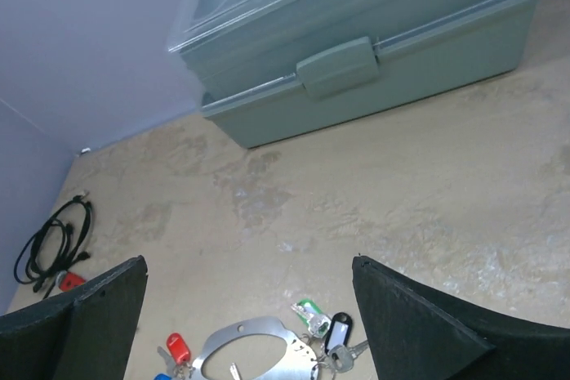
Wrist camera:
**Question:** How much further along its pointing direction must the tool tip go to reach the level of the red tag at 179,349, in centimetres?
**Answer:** roughly 9.0 cm

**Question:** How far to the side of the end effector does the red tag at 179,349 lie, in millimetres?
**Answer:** left: 95 mm

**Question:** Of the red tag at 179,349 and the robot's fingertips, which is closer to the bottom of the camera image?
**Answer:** the red tag at 179,349

